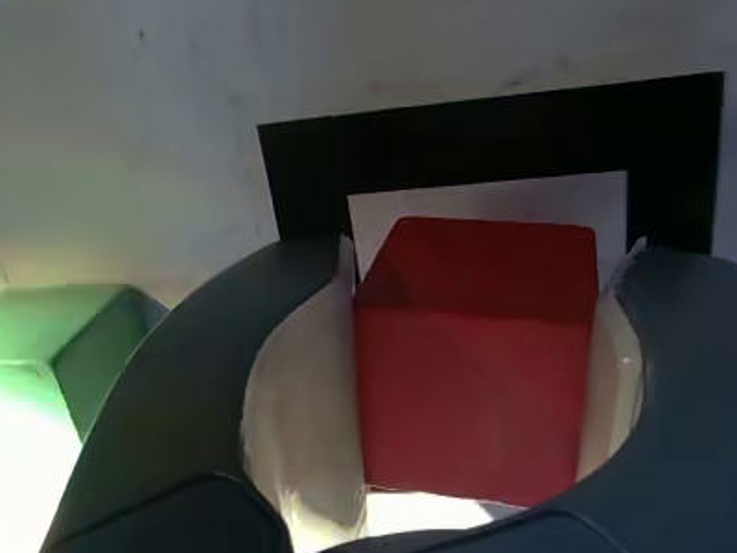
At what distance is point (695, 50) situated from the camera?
0.143 metres

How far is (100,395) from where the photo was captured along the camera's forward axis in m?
0.165

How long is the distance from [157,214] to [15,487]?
0.241 feet

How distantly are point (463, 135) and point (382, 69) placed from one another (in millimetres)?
22

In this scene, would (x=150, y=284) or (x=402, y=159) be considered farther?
(x=150, y=284)

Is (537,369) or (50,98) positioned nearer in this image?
(537,369)

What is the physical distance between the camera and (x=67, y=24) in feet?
0.522

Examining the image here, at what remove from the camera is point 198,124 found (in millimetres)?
164

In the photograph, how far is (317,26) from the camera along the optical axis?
0.152 meters

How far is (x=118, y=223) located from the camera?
7.01 inches

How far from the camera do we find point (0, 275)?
19.0 centimetres

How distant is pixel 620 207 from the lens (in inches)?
6.23

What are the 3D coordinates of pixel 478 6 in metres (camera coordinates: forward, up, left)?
(0.146, 0.053, -0.022)

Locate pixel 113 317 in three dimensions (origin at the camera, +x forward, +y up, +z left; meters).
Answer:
(0.174, -0.010, 0.062)

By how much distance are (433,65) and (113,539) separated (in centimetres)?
11.5

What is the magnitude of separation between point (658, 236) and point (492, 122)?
4.5 centimetres

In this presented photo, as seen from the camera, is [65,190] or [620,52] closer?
[620,52]
